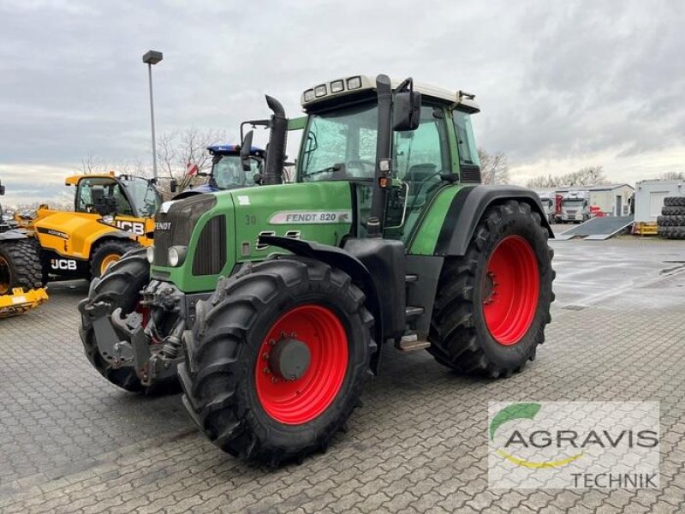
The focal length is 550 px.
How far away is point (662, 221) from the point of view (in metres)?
23.6

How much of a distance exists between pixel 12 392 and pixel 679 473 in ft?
16.6

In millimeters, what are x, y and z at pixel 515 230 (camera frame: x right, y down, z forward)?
(1551, -234, 4898)

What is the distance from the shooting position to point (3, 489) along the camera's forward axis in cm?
308

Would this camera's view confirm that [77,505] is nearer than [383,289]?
Yes

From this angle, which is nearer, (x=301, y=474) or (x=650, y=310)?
(x=301, y=474)

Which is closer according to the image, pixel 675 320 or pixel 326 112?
pixel 326 112

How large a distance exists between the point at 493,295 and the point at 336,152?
2.01 meters

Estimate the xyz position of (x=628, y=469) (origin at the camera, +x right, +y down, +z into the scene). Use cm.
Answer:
(167, 124, 320)

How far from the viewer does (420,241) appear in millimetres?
4496

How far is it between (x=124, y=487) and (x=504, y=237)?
3.49 m

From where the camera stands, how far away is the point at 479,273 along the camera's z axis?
448 cm

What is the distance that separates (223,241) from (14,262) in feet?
19.9

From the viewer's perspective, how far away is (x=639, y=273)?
503 inches

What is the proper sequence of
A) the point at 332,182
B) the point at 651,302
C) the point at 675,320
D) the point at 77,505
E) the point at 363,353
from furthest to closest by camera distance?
the point at 651,302 > the point at 675,320 > the point at 332,182 > the point at 363,353 > the point at 77,505

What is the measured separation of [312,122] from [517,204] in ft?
6.52

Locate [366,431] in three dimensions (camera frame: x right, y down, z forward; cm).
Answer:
(16, 119, 375)

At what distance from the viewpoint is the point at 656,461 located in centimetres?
329

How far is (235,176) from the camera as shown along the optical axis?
11023 mm

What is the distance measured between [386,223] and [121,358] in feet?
7.34

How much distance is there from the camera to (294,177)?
4.91 m

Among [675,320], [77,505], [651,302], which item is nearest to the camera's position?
[77,505]

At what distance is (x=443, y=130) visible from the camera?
4812mm
